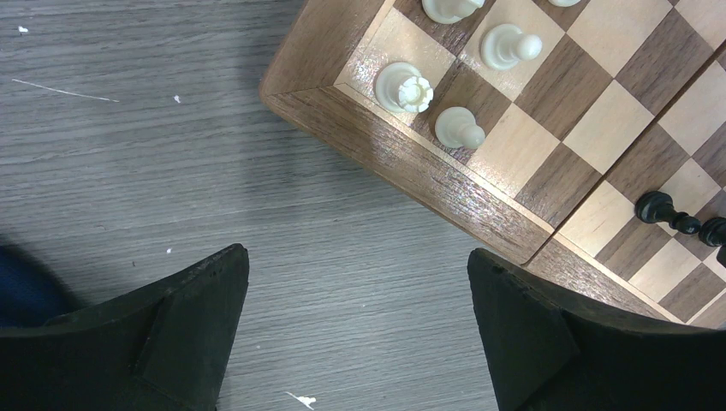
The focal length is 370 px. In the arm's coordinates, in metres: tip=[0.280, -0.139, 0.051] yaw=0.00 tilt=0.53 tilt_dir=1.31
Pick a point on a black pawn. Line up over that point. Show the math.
Black pawn: at (654, 205)
Going straight down, the gripper lands at: (346, 217)
Gap right in the image ≈ 0.137 m
Gap up in the image ≈ 0.012 m
Image right, in the arm's axes = (cos(yaw), sin(yaw)) = (cos(0.00), sin(0.00)) = (1.000, 0.000)
Image up, in the arm's axes = (-sin(yaw), cos(yaw)) = (0.000, 1.000)
Move = gap right * image right + gap up * image up = 0.137 * (1.000, 0.000) + 0.012 * (0.000, 1.000) = (0.137, 0.012) m
Goal = tip + move = (0.280, -0.139) + (0.137, 0.012) = (0.417, -0.127) m
Distance to move = sqrt(0.137^2 + 0.012^2) = 0.138 m
Already lined up (within 0.02 m)? 0.138 >= 0.02, so no
